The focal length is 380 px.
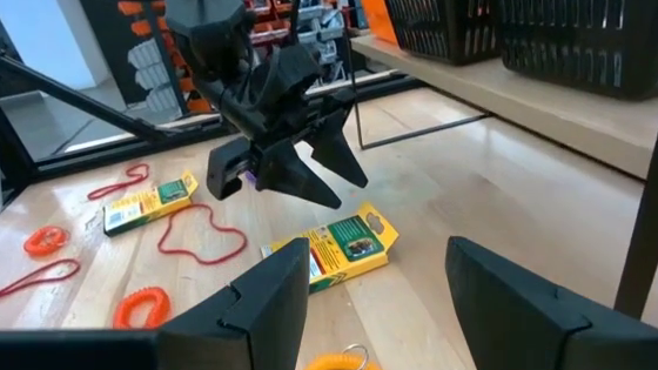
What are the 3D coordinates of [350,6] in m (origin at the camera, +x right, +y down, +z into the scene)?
(0.126, -1.019, 2.172)

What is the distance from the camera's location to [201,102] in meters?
2.602

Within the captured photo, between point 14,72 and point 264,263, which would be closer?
point 264,263

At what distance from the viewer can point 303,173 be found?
34.1 centimetres

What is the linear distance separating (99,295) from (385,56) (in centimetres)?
34.5

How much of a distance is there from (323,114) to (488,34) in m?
0.186

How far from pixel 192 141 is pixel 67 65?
505.8cm

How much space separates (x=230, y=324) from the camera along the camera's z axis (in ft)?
0.194

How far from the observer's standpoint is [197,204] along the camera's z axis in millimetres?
473

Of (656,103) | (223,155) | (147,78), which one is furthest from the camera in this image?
(147,78)

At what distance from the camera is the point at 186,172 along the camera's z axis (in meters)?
0.534

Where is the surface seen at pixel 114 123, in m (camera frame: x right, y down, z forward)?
(-0.353, -0.101, 0.636)

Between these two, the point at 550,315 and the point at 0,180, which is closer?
the point at 550,315

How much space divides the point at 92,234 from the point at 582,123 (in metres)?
0.495

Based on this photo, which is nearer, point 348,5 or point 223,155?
point 223,155

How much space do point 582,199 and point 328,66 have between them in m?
2.067

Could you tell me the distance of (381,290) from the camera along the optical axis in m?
0.292

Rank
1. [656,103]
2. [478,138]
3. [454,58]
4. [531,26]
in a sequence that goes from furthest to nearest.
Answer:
[478,138], [454,58], [531,26], [656,103]

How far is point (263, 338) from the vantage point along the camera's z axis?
6.4 centimetres

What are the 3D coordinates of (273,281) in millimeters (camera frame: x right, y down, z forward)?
(-11, 19, 76)

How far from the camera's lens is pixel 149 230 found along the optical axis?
0.439 m

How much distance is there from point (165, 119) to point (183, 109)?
216 mm

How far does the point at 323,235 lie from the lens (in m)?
0.352
